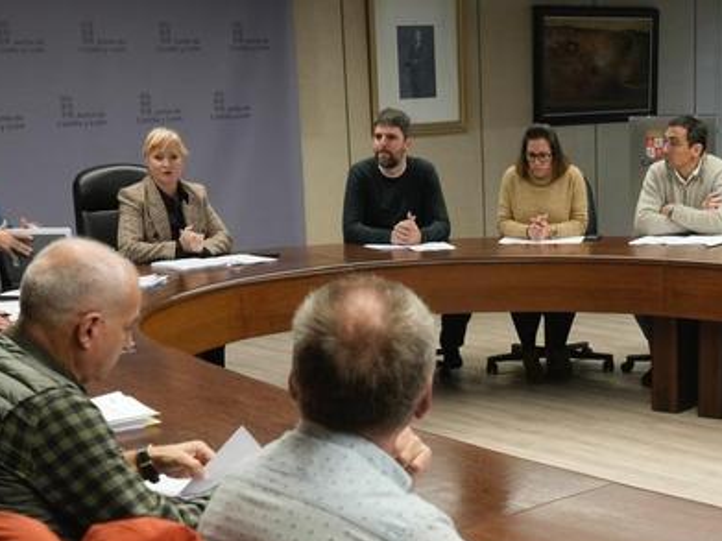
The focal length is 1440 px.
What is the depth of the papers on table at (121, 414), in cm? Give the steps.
Edge pixels: (92, 398), (158, 423)
Real span ≈ 14.9 cm
Span in the image = √((158 - 92)² + (423 - 398)²) = 71 px
Distance from the camera = focal length · real span / span in the image = 1440 · 14.9 / 71 = 302.2 cm
